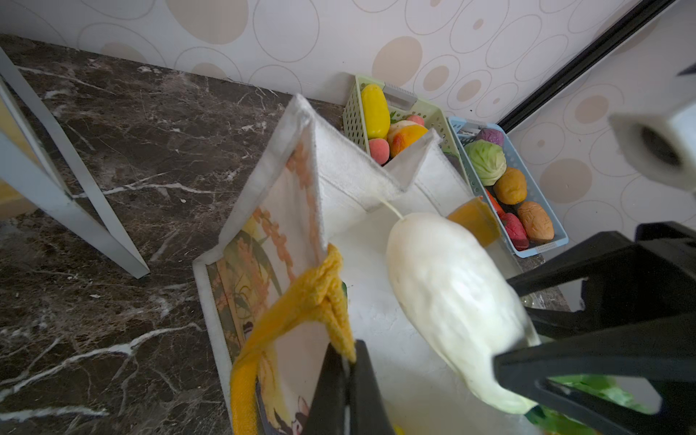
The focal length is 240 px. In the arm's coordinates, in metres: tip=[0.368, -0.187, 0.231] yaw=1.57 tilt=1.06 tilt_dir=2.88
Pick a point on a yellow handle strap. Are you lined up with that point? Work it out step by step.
Yellow handle strap: at (313, 299)
Spot straight below the gripper: (259, 369)
Error right in the image ~ -0.021 m (measured in the arm's xy plane; from this camera angle, the point appears right of the landing spot)
Error up in the image ~ 0.014 m
Image right, in the arm's axes = (cos(yaw), sin(yaw)) = (cos(1.57), sin(1.57)) = (0.001, 1.000)
Image up, in the arm's axes = (-sin(yaw), cos(yaw)) = (-1.000, 0.001)
Move = error right * image right + error up * image up = -0.021 * (0.001, 1.000) + 0.014 * (-1.000, 0.001) = (-0.014, -0.021) m
Target = tip + move = (0.368, -0.187) + (-0.014, -0.021) = (0.354, -0.208) m
Length of the move = sqrt((-0.014)**2 + (-0.021)**2) = 0.025 m
Lined up (within 0.02 m)? 0.025 >= 0.02, so no
